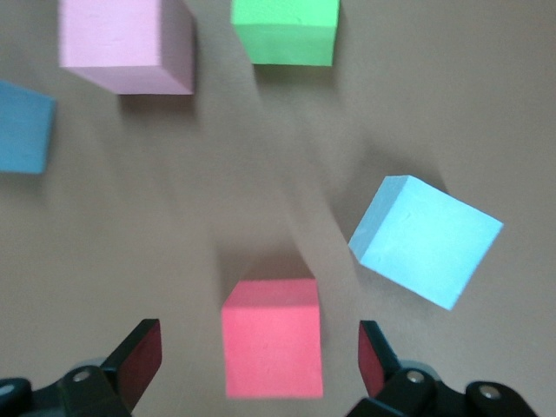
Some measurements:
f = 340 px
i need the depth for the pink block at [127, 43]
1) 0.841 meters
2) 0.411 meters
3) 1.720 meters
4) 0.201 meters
4
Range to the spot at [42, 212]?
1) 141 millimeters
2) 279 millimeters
2
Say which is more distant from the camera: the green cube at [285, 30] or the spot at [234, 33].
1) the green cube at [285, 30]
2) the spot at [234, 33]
2
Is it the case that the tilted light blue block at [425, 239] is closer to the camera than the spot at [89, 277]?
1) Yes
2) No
1
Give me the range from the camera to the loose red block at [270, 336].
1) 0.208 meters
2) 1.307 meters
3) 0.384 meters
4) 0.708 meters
1
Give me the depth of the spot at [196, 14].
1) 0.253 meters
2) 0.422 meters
1
